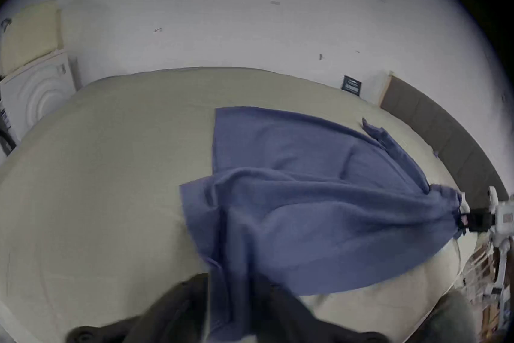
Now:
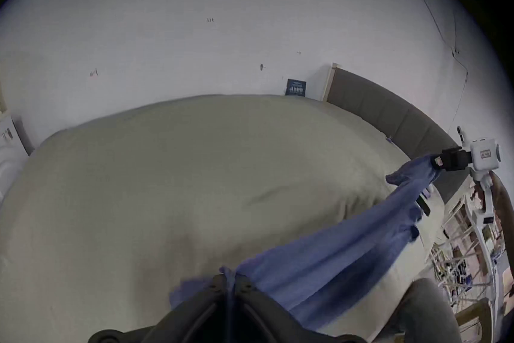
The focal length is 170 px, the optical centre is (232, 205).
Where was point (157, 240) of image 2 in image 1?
[195, 139]
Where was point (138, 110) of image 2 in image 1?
[195, 69]
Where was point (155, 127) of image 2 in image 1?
[212, 79]
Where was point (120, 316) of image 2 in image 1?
[115, 199]
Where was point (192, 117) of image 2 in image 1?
[249, 79]
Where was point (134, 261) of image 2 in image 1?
[160, 151]
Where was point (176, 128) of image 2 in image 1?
[232, 81]
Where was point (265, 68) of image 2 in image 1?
[324, 59]
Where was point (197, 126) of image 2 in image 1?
[253, 84]
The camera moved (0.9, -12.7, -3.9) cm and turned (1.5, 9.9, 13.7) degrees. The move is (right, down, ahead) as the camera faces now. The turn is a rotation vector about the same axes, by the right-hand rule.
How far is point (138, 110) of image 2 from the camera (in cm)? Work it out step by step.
Same point in image 1: (195, 69)
Lens distortion: too large to triangulate
Depth ≈ 66.5 cm
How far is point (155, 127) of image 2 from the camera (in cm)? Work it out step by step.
Same point in image 1: (212, 79)
Lens distortion: too large to triangulate
Depth ≈ 51.9 cm
